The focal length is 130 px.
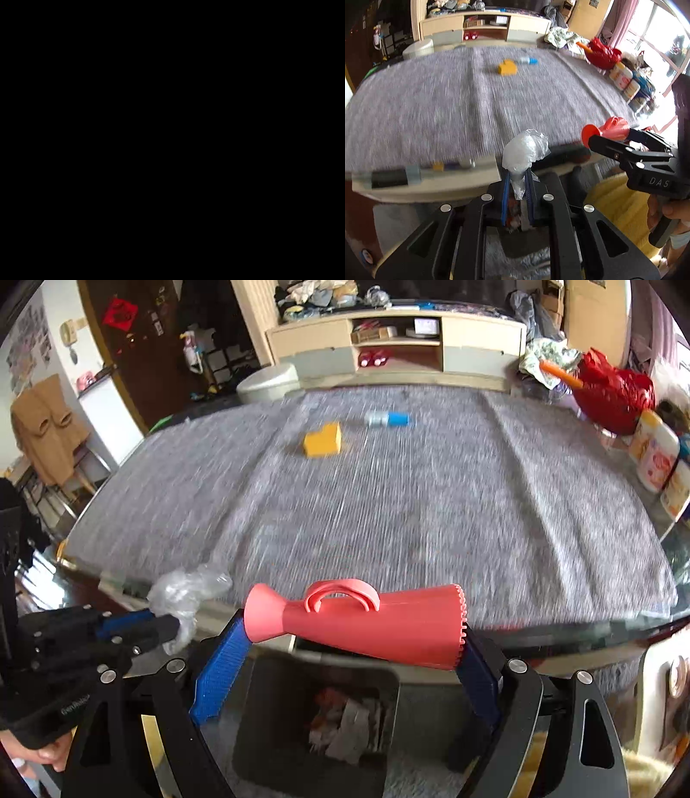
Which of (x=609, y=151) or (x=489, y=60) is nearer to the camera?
(x=609, y=151)

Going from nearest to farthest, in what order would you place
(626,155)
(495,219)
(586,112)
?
(495,219) → (626,155) → (586,112)

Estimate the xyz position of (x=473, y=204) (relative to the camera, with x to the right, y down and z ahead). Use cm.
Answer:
(-2.6, 3.8, 6.8)

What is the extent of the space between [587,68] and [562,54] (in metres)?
0.116

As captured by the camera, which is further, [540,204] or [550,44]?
[550,44]

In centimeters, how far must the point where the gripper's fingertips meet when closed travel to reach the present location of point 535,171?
23.2

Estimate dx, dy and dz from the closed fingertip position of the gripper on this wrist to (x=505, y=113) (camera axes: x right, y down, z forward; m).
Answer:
(-0.019, -0.074, 0.077)

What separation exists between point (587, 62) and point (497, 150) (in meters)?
0.590

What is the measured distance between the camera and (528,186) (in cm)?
8.8

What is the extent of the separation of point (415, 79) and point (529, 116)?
0.953ft

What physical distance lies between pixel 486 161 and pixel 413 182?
0.672ft

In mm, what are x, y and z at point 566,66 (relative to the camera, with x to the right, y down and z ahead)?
(162, -243, 378)

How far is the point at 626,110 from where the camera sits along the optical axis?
330 millimetres

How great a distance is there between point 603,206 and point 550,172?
0.241 meters

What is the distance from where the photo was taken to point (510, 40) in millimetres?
1221

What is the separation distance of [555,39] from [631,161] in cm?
170.6

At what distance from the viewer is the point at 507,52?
1.155 ft

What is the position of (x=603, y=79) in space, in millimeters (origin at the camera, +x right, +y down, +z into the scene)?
(343, -238, 416)

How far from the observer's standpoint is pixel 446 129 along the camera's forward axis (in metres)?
0.174

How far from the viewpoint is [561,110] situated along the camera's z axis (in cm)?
24.3

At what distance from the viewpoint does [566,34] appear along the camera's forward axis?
4.021 feet

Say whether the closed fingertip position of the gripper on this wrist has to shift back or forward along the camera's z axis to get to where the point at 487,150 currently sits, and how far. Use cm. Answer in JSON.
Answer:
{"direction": "forward", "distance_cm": 3.8}

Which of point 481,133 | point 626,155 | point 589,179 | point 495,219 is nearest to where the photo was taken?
point 495,219

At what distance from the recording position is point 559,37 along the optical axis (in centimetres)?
122.1

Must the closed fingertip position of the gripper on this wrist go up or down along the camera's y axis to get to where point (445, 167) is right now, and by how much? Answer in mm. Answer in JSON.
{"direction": "down", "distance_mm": 37}

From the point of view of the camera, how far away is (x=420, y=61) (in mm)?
272

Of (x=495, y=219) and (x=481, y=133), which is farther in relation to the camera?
(x=481, y=133)
